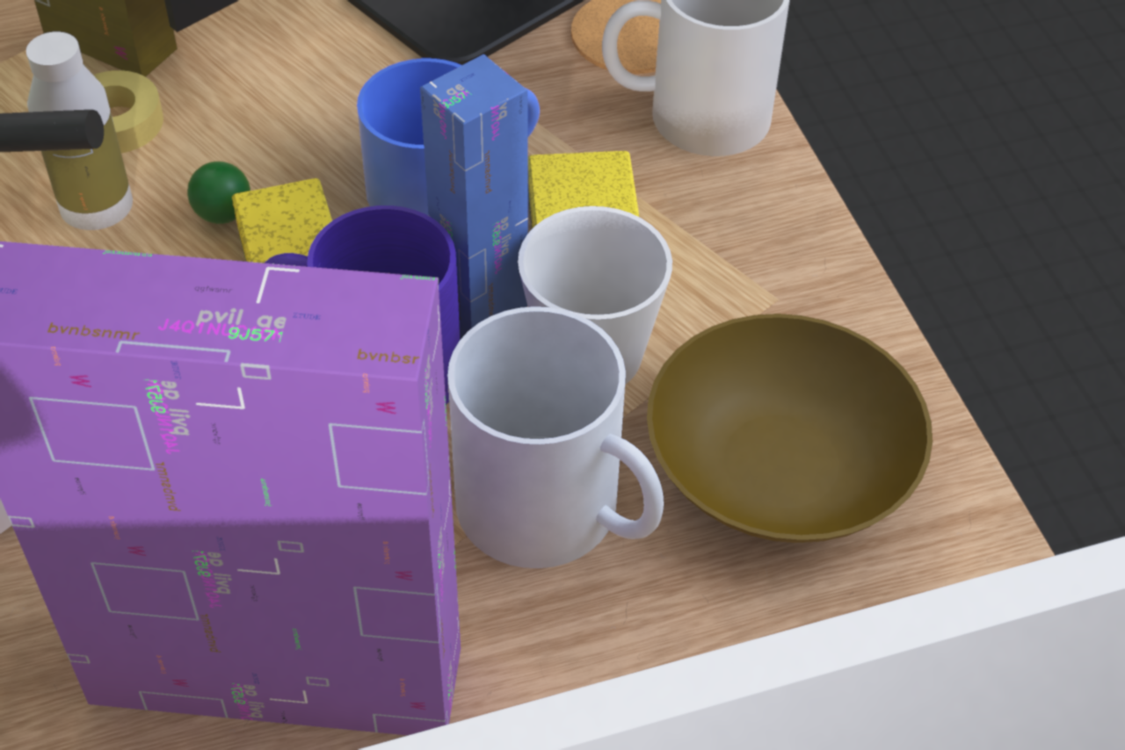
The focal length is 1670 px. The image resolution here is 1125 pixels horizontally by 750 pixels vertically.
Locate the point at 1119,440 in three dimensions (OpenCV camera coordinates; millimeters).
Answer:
(679, 80, 2030)

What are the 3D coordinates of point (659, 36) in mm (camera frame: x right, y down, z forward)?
(63, -221, 1085)

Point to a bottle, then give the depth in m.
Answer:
[78, 173], 1.027 m

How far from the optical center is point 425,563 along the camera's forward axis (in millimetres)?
717

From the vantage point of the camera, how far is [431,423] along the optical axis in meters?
0.67

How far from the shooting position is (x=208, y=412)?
2.127 feet

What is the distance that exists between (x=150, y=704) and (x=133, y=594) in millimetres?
109

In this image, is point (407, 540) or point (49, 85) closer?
point (407, 540)

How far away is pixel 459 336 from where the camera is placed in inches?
38.02

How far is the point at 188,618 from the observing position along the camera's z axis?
774 mm

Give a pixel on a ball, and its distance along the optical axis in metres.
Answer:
(216, 191), 1.041 metres

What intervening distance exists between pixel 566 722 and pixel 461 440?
0.30 m

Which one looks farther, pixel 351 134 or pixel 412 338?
pixel 351 134

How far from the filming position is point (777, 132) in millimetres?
1135

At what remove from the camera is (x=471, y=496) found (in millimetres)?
883

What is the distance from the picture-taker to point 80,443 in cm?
67.3

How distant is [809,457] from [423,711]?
10.86 inches

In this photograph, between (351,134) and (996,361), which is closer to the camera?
(351,134)

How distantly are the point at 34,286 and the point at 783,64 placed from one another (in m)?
1.94
